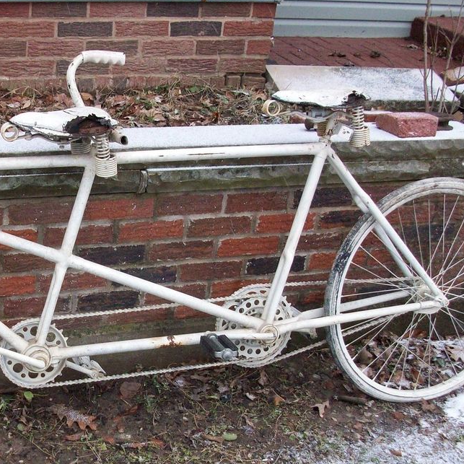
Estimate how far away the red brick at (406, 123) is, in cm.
294.9
